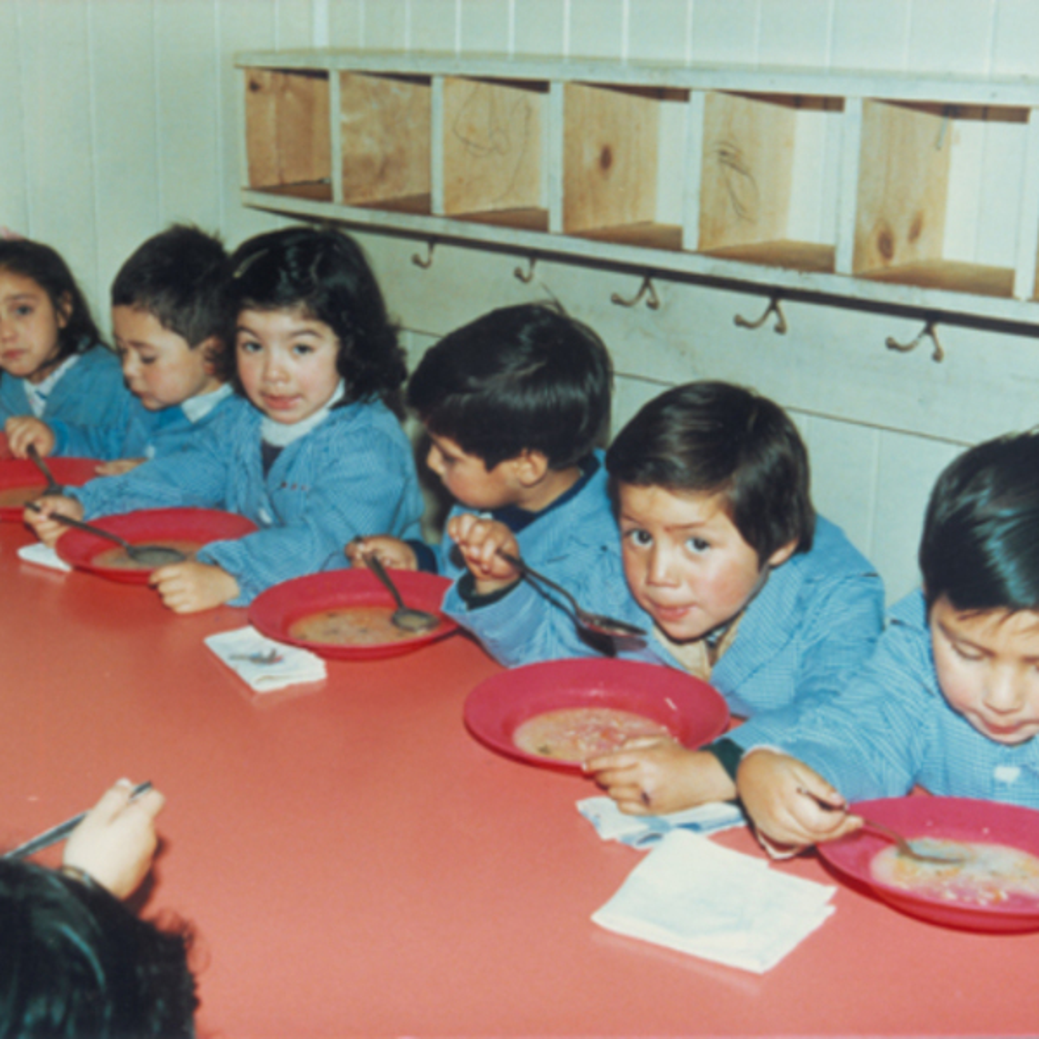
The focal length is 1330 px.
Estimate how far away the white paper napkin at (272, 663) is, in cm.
168.0
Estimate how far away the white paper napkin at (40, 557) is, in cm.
208.8
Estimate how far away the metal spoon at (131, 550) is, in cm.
206.1
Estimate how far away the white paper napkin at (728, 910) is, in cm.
114.0
